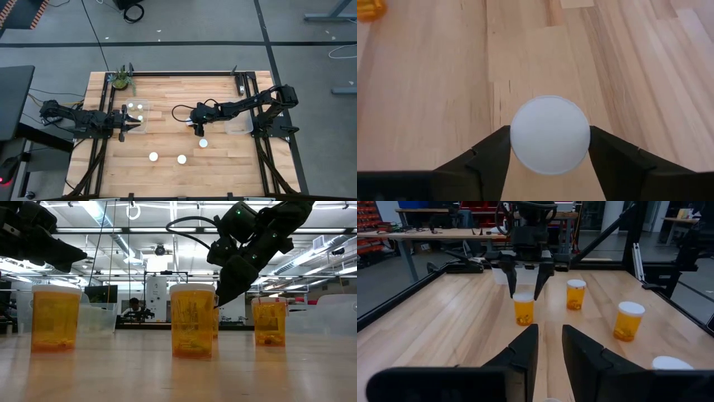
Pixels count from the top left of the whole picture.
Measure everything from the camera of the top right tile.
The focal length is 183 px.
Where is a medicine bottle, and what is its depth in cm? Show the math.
Position in the image: (549, 134)
Endpoints: (550, 95), (550, 174)
Size in pixels = 174 − 95 = 79 px
Actual size ≈ 4.4 cm
Distance = focal length × actual size / size in pixels = 183 × 4.4 / 79 = 10.2 cm
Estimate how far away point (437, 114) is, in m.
0.17
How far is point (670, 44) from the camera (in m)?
0.20
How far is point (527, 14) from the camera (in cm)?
22.0
